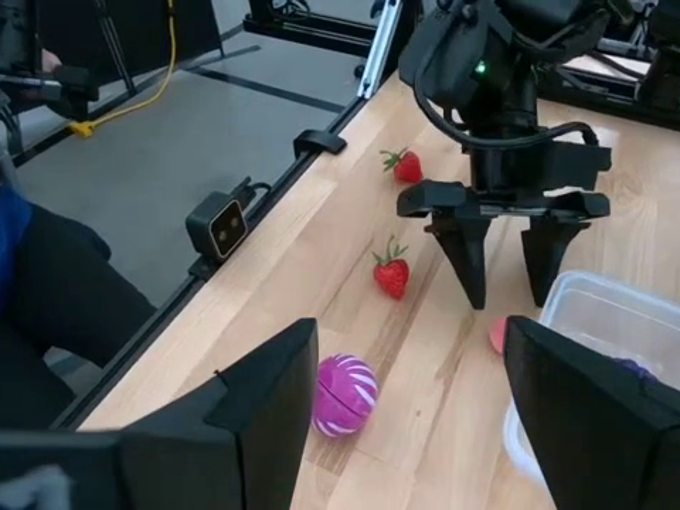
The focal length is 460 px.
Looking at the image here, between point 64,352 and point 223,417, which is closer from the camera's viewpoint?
point 223,417

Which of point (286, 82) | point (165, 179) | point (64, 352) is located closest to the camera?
point (64, 352)

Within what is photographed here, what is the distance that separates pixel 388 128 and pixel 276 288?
279 mm

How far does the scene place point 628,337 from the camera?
14.06 inches

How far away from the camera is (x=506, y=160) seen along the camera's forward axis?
1.146 ft

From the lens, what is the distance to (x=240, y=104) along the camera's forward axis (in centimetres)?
220.7

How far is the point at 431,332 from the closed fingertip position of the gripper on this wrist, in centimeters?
28.2

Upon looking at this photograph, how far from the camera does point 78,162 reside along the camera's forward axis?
1.94m

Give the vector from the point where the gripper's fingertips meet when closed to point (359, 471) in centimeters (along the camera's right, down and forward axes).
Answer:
(-0.3, 12.8, 20.2)

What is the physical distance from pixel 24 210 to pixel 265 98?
5.351 feet

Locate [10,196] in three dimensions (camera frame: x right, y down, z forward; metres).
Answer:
(-0.532, -0.095, 0.764)

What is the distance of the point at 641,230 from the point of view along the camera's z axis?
0.45 meters

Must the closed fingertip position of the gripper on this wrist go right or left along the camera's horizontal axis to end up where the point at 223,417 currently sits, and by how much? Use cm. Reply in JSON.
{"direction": "left", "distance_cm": 3.2}

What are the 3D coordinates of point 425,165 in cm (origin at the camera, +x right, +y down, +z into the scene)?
(10.0, -10.5, 53.0)

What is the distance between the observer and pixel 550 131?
32.8cm

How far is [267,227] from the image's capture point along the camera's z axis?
0.47 meters

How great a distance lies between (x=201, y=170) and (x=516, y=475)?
1779mm

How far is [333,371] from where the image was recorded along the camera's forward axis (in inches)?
12.20

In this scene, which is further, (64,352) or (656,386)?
(64,352)

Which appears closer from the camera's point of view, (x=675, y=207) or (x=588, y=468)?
(x=588, y=468)

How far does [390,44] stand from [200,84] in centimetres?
196.6

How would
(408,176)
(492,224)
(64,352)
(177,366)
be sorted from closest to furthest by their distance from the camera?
(177,366), (492,224), (408,176), (64,352)

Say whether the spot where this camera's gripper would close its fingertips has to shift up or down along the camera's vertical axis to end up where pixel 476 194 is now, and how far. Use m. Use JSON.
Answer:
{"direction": "up", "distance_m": 0.066}

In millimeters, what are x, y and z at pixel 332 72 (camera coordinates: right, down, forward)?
(-38, -951, 2397)

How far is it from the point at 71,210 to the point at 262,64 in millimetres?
1266

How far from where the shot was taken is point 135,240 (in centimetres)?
163.0

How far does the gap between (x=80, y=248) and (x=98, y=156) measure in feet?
4.46
